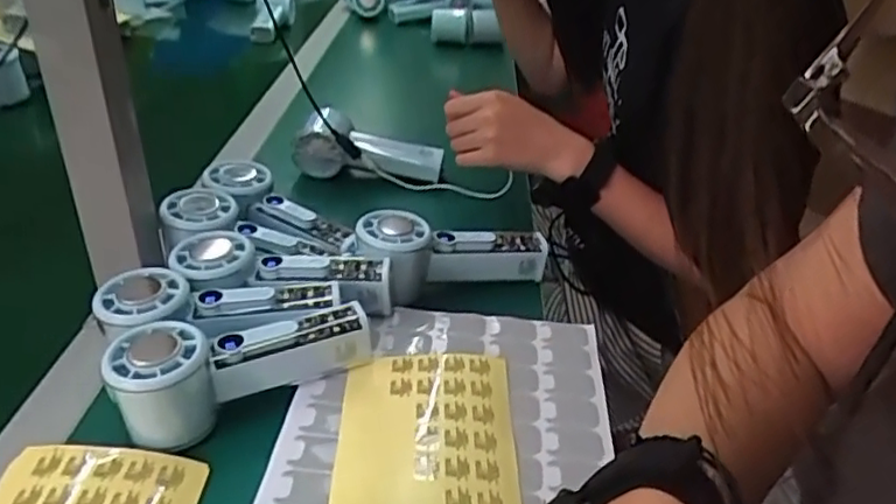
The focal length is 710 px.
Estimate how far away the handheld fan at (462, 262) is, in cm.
57.6
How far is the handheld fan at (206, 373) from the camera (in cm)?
44.1
